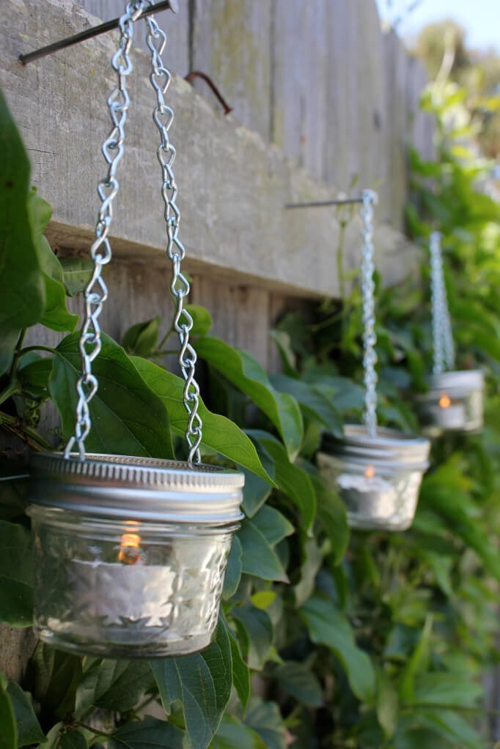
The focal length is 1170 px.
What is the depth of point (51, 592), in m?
0.41
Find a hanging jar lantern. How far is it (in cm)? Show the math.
Position in the image: (123, 503)
Endpoints: (127, 656), (145, 0)
Size in pixels = sqrt((145 - 127)**2 + (656 - 0)**2) = 656 px
True size ~ 22.5 cm
Depth = focal length * true size / size in pixels = 1170 * 22.5 / 656 = 40.1 cm
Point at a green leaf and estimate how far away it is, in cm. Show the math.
Position in the image: (210, 421)
Endpoints: (131, 359), (272, 481)
Size in pixels = sqrt((272 - 131)**2 + (481 - 359)**2) = 186 px
True size ~ 7.6 cm
Depth = focal length * true size / size in pixels = 1170 * 7.6 / 186 = 47.8 cm
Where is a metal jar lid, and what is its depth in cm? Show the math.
Position in the image: (137, 488)
Endpoints: (31, 478), (240, 497)
Size in pixels = sqrt((240 - 31)**2 + (497 - 478)**2) = 210 px
True size ~ 7.1 cm
Depth = focal length * true size / size in pixels = 1170 * 7.1 / 210 = 39.6 cm
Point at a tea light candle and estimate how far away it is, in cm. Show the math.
Position in the image: (122, 591)
Endpoints: (68, 583), (173, 597)
Size in pixels = sqrt((173 - 68)**2 + (597 - 583)**2) = 106 px
True size ~ 3.6 cm
Depth = focal length * true size / size in pixels = 1170 * 3.6 / 106 = 39.7 cm
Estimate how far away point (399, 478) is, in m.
0.68
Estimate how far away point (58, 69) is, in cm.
49.9
